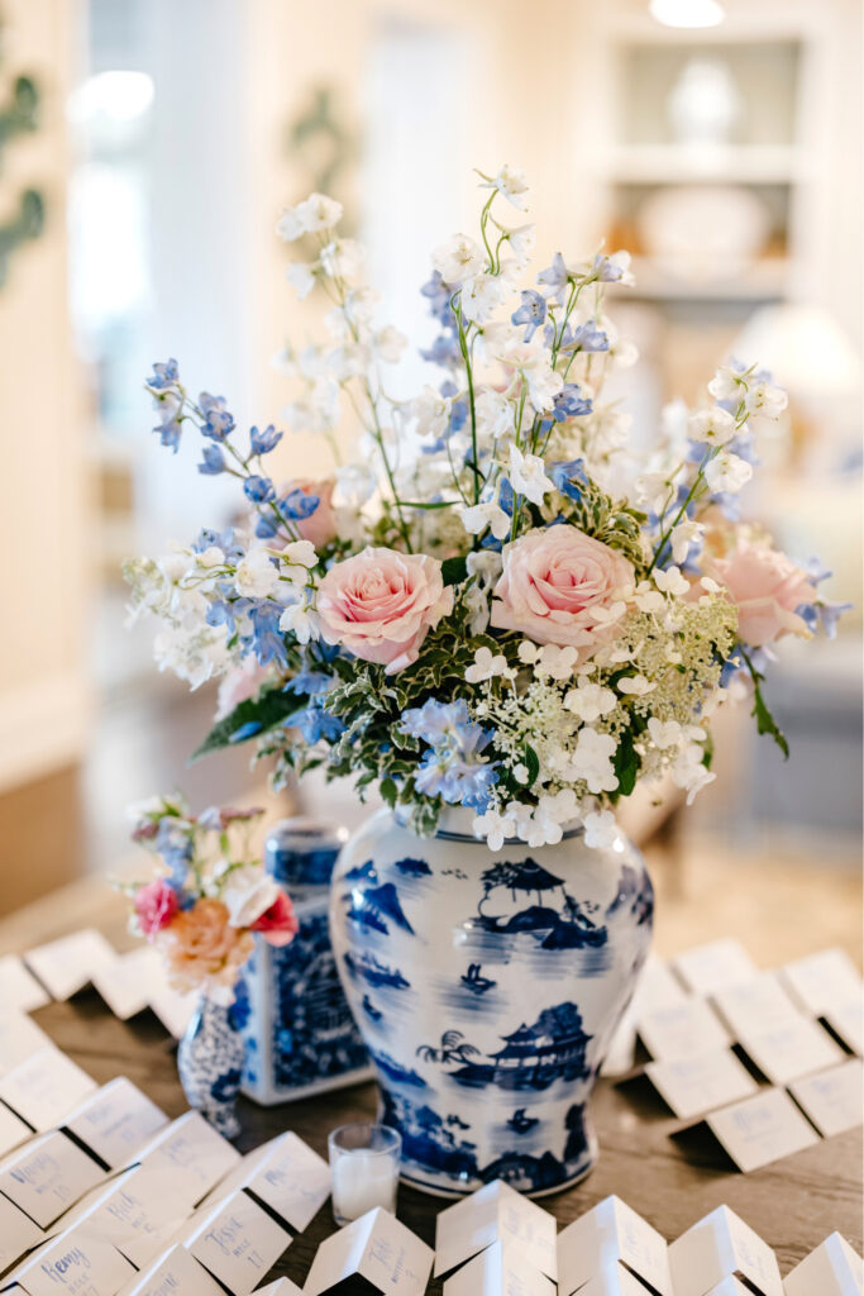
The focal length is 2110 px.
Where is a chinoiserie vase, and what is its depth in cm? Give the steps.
Position in the image: (488, 992)
Edges: (468, 811), (515, 1187)
Apparent size = sqrt((515 - 468)^2 + (1187 - 811)^2) = 379 px
Real size ≈ 26.5 cm
Distance = focal length * real size / apparent size = 2110 * 26.5 / 379 = 147.5 cm
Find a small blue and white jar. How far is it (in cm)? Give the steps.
Position in the image: (300, 981)
Edges: (297, 1097), (305, 818)
Apparent size = sqrt((305 - 297)^2 + (1097 - 818)^2) = 279 px
Real size ≈ 21.6 cm
Distance = focal length * real size / apparent size = 2110 * 21.6 / 279 = 163.4 cm
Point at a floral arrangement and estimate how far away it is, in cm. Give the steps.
Position in the image: (478, 549)
Edges: (157, 430), (768, 658)
Apparent size = sqrt((768 - 157)^2 + (658 - 430)^2) = 652 px
Real size ≈ 44.3 cm
Distance = focal length * real size / apparent size = 2110 * 44.3 / 652 = 143.4 cm
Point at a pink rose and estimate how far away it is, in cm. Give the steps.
Position in the image: (559, 587)
Edges: (492, 591), (633, 584)
Apparent size = sqrt((633 - 492)^2 + (591 - 584)^2) = 141 px
Real size ≈ 9.1 cm
Distance = focal length * real size / apparent size = 2110 * 9.1 / 141 = 136.2 cm
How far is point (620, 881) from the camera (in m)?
1.481
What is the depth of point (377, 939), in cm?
148.1
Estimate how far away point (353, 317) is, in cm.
153.4
